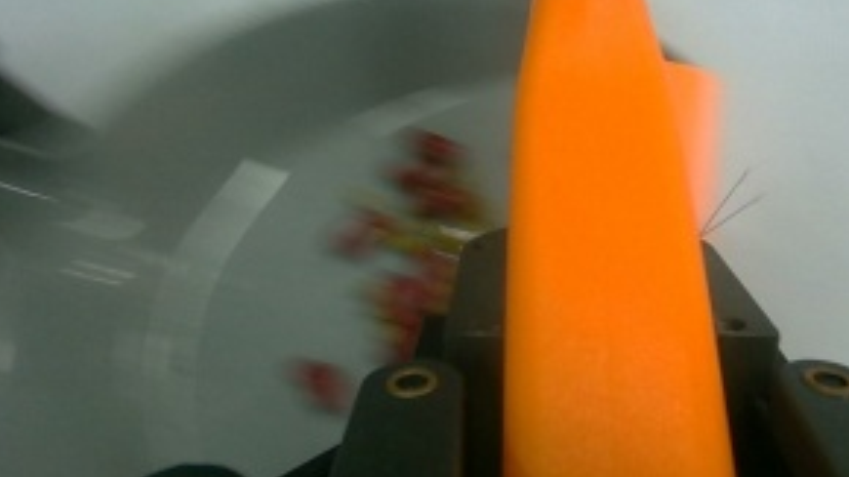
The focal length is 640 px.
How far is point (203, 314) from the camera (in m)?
0.174
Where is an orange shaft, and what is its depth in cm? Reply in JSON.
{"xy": [610, 335], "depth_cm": 7.3}
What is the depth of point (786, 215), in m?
0.157
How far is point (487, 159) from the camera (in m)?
0.186
